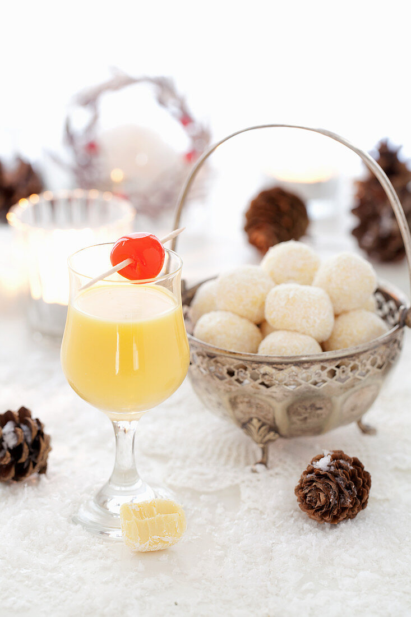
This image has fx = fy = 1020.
> nearer the camera? the glass votive holder at pixel (59, 242) or the white truffle ball at pixel (300, 310)
the white truffle ball
> Tell me the distance from the camera to the stemmed glass at pixel (123, 364). I need it in inches. Roughly is fine.
16 inches
> Depth reading at the ornate metal bowl at pixel (295, 381) (inches)? Roughly is fine.
17 inches
> what is distance of the pine cone at pixel (333, 487) to the camera
I need it in inches. Roughly is fine.
16 inches
> Along the viewing direction, how far away is pixel (397, 430) (inches)? Roughly is fine.
19 inches
> Depth reading at the wooden cocktail stick at pixel (128, 260) (inches)? Roughly is fine.
15 inches
> How far into the scene is pixel (189, 495), counting from the camera (inches)? Roughly is fine.
17 inches
> need distance the ornate metal bowl at pixel (295, 381) to the pine cone at pixel (333, 487)
I need it in inches. Roughly is fine.
2 inches
